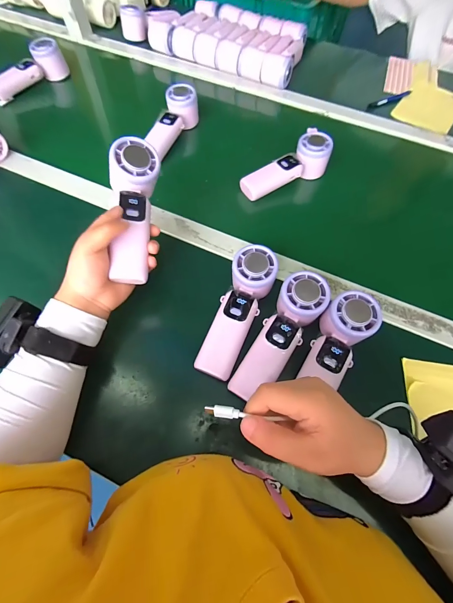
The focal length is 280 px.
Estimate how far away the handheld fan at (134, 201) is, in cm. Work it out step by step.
Edge pixels: (134, 136), (134, 284)
Physical span ~ 17.2 cm
Span in pixels = 284 - 136 = 148 px
Distance = focal length * physical span / span in pixels = 280 * 17.2 / 148 = 32.5 cm
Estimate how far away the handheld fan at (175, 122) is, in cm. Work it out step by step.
Edge pixels: (192, 85), (159, 159)
Physical span ~ 15.3 cm
Span in pixels = sqrt((192 - 159)**2 + (159 - 85)**2) = 81 px
Distance = focal length * physical span / span in pixels = 280 * 15.3 / 81 = 52.9 cm
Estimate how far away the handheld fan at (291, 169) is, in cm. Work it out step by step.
Edge pixels: (250, 201), (332, 139)
Physical span ~ 17.3 cm
Span in pixels = sqrt((332 - 250)**2 + (201 - 139)**2) = 103 px
Distance = focal length * physical span / span in pixels = 280 * 17.3 / 103 = 47.0 cm
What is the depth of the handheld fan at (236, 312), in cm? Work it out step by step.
Edge pixels: (263, 245), (210, 376)
Physical span ~ 17.2 cm
Span in pixels = sqrt((263 - 210)**2 + (376 - 245)**2) = 141 px
Distance = focal length * physical span / span in pixels = 280 * 17.2 / 141 = 34.2 cm
